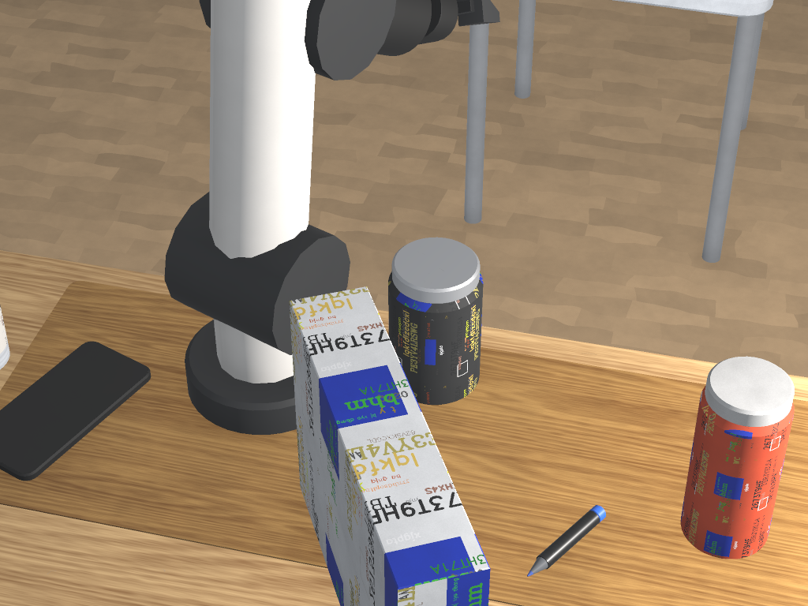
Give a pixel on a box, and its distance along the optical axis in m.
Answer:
[375,465], 1.021 m

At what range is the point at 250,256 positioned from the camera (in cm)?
123.0

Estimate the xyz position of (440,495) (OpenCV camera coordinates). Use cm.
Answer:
(2.3, 11.9, 100.2)

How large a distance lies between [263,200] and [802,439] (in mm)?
475

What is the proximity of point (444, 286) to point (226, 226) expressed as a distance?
0.576 ft

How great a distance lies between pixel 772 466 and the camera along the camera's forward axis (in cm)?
114.9

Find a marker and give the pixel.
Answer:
[568,539]

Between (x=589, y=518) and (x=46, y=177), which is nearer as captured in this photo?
(x=589, y=518)

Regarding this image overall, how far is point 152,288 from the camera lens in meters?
1.458

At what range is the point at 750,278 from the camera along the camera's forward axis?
248.5 cm

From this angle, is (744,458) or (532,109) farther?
(532,109)

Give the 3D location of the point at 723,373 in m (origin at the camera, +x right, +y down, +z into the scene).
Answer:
(0.224, 0.050, 1.143)

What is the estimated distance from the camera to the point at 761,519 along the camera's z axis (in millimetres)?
1184

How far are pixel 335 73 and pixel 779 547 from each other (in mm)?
483

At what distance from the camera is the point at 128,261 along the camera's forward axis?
2516mm

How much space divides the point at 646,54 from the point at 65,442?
1.921 meters

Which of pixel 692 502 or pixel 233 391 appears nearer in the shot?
pixel 692 502

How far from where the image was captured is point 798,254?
253.0cm

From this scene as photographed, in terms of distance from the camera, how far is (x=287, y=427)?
1.307 meters
